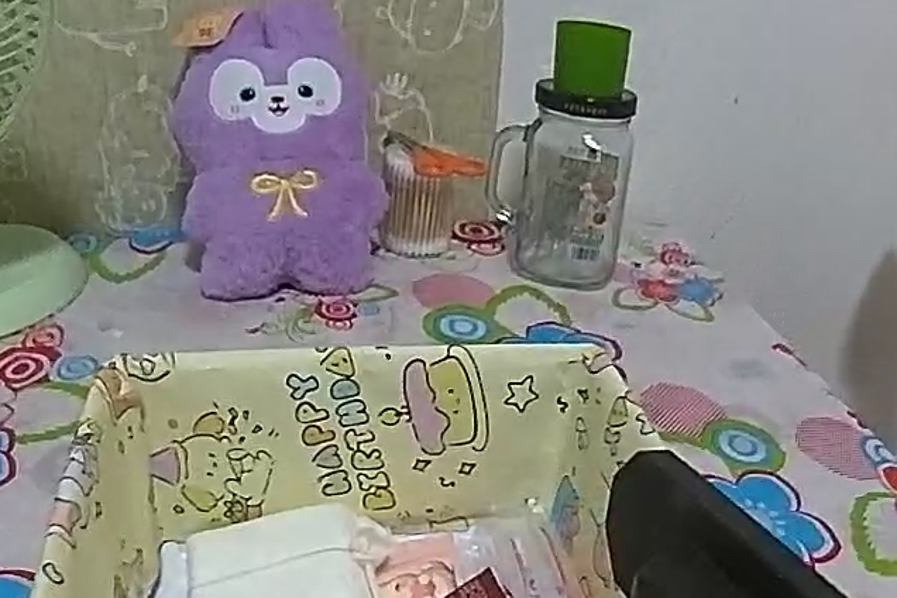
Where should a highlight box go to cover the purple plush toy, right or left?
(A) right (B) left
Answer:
B
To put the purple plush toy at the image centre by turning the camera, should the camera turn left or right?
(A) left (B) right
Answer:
A
